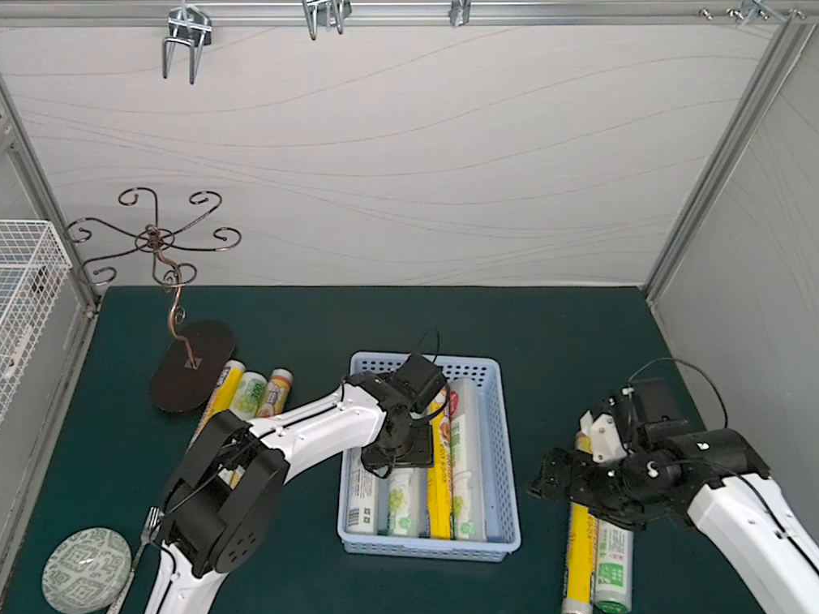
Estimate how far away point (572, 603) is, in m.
0.819
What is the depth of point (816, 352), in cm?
83.8
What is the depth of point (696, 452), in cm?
54.8
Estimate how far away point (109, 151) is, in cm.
100.9
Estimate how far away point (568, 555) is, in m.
0.868
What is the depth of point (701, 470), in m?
0.533
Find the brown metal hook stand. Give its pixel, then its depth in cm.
(184, 380), 107.6 cm
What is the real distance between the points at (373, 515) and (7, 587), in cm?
53.6
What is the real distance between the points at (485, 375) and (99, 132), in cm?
77.1
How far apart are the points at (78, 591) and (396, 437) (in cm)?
50.6
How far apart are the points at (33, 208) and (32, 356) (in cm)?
45.5
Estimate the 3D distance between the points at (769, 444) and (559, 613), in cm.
35.8
